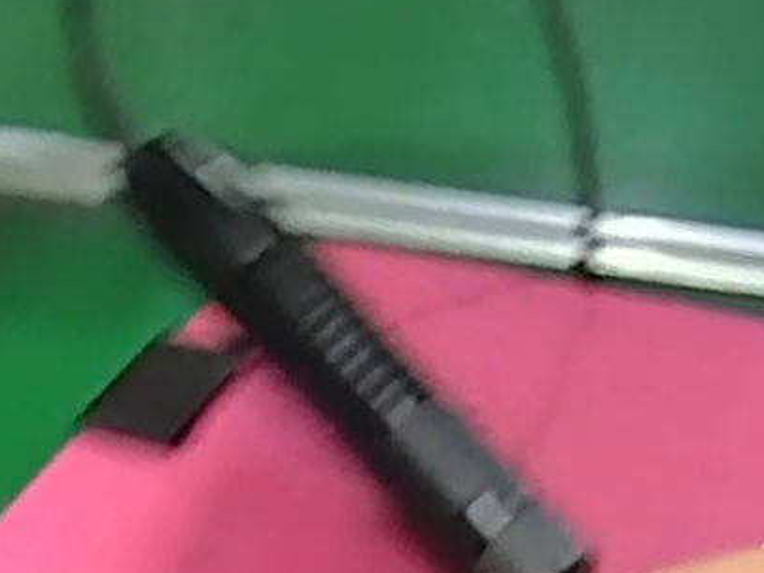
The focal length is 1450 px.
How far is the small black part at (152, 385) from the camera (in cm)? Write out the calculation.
Opposite edges: (82, 427), (244, 353)
True size ≈ 6.1 cm
Size in the image = √((244 − 82)² + (427 − 353)²) = 178 px
Distance = focal length × true size ÷ size in the image = 1450 × 6.1 ÷ 178 = 49.7 cm
